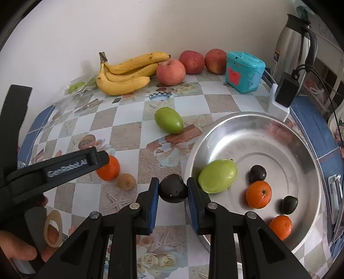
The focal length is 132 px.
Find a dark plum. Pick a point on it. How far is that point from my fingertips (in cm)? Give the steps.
Where the fingertips would meet: at (172, 183), depth: about 12.9 cm
Dark plum: at (173, 188), depth: about 10.8 cm
Ahead = object depth - fingertip depth = 10.8 - 12.9 = -2.1 cm
Right of the fingertips: about 0.1 cm
Down from the fingertips: about -0.2 cm
Total distance = sqrt(ahead^2 + right^2 + down^2) = sqrt((-2.1)^2 + 0.1^2 + (-0.2)^2) = 2.1 cm
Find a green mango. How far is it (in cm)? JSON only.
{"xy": [217, 176], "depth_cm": 14.5}
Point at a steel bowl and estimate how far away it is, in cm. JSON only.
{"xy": [283, 157], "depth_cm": 17.1}
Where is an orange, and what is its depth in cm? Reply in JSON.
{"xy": [108, 168], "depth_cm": 17.7}
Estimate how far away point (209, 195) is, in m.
0.165
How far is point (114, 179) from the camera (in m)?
0.197
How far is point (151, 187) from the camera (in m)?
0.100
